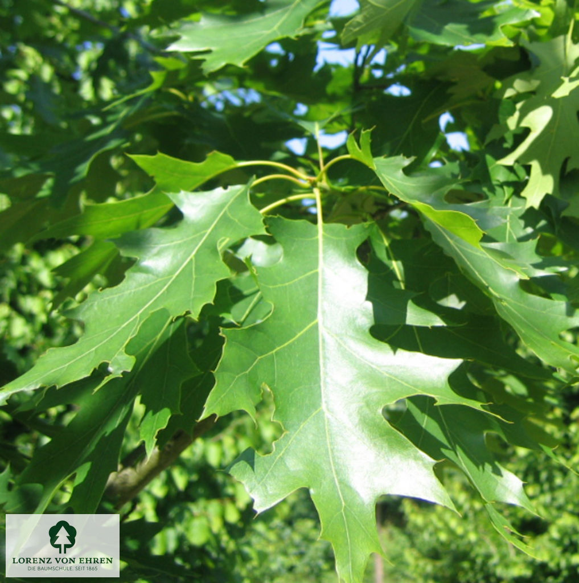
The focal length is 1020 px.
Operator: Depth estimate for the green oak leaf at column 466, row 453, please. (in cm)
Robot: About 56.3 cm
